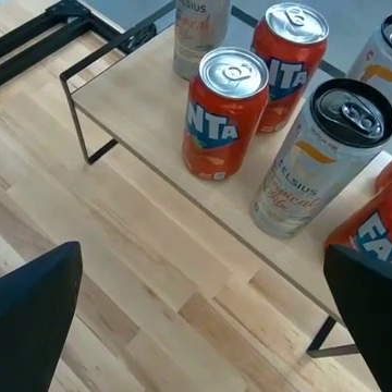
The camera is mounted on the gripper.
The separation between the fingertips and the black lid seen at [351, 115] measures 16 cm.
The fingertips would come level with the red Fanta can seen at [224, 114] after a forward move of 18 cm.
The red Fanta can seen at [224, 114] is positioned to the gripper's right.
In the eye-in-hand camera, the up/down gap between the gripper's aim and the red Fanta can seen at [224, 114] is 2 cm up.
